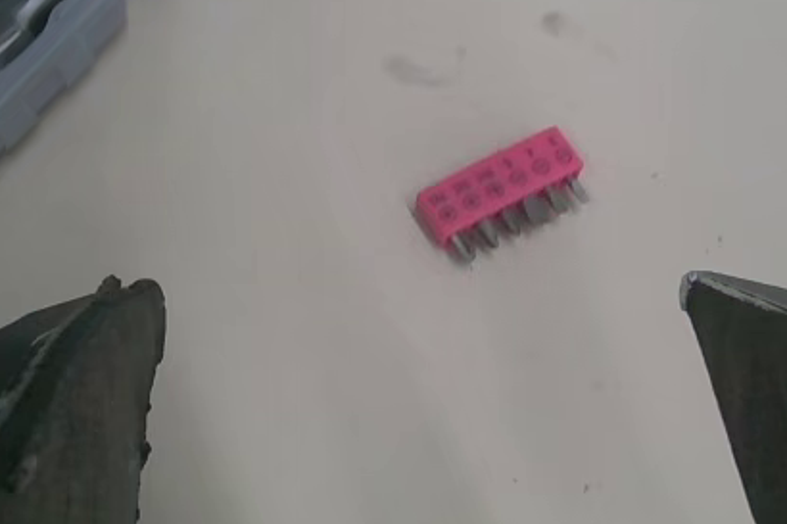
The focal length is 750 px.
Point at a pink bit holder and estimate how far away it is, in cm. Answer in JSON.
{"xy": [509, 192], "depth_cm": 20.4}
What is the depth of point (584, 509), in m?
0.174
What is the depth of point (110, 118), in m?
0.229
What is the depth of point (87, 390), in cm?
7.2
